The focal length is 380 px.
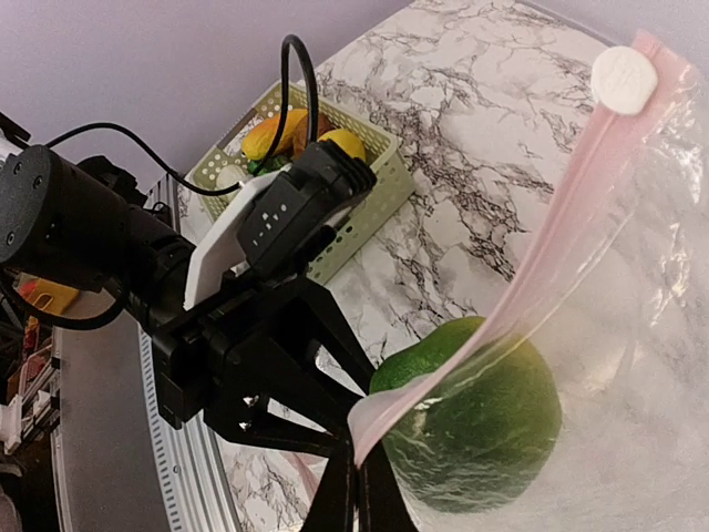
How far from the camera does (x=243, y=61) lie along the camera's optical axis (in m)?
0.661

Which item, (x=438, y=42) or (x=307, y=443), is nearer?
(x=307, y=443)

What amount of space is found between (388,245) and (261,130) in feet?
0.877

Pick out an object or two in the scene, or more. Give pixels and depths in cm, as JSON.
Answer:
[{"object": "pink zipper strip", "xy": [554, 222], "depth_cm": 32.4}]

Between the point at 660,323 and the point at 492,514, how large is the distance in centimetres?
21.4

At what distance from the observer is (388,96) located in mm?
517

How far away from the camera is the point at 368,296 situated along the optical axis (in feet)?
1.314

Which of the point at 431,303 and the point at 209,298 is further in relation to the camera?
the point at 431,303

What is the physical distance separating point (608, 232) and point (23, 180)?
0.424 meters

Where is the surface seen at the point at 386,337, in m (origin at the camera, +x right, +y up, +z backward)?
(0.040, -0.073, -0.371)

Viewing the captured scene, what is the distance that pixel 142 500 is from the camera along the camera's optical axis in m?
0.439

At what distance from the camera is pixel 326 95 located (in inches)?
23.38

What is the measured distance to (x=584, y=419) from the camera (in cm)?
25.1

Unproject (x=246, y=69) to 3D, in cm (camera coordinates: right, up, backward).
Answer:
(-19.6, 38.4, -67.6)

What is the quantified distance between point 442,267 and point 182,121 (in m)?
0.618

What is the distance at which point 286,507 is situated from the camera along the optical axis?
342 mm

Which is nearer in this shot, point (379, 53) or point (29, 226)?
point (29, 226)

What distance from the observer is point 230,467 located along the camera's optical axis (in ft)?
1.292
